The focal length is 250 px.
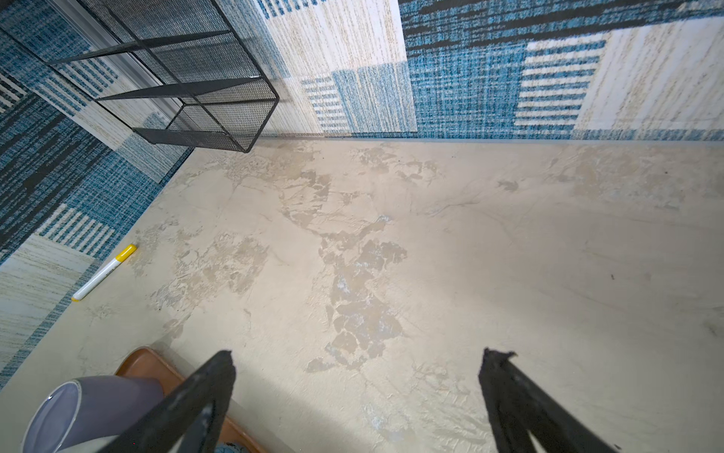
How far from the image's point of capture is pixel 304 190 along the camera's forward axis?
0.44 meters

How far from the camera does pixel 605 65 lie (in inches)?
10.79

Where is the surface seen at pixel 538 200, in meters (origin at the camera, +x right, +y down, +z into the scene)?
(0.210, -0.025, 0.296)

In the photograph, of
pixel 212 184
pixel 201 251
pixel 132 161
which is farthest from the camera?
pixel 132 161

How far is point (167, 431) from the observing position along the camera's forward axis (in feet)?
0.21

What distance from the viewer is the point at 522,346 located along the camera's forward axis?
233 mm

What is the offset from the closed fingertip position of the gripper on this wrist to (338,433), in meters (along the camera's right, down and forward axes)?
(-0.017, 0.141, 0.153)

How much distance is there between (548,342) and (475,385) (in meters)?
0.07

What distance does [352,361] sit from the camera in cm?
27.6

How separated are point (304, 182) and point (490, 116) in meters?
0.31

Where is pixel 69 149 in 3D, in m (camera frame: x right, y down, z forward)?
(-0.604, -0.144, 0.532)

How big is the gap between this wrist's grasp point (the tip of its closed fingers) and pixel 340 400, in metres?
0.20

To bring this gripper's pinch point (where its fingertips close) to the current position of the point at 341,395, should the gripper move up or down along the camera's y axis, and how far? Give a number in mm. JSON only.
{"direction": "down", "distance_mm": 116}

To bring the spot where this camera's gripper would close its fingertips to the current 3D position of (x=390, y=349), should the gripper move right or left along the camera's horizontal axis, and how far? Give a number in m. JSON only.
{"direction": "right", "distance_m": 0.035}

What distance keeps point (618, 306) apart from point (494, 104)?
26.0cm

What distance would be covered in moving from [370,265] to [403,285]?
1.94 inches

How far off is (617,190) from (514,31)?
19.7 centimetres

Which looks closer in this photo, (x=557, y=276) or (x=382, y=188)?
(x=557, y=276)

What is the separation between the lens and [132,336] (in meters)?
0.41

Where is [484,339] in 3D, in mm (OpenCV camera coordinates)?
(122, 105, 246)

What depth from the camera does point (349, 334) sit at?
0.958 feet

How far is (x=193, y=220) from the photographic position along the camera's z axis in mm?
512

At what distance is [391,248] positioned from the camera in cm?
33.0

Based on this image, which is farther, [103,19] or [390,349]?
[103,19]

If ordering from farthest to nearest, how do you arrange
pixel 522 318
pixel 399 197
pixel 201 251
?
pixel 201 251
pixel 399 197
pixel 522 318

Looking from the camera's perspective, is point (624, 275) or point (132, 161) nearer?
point (624, 275)

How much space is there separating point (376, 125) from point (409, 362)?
360mm
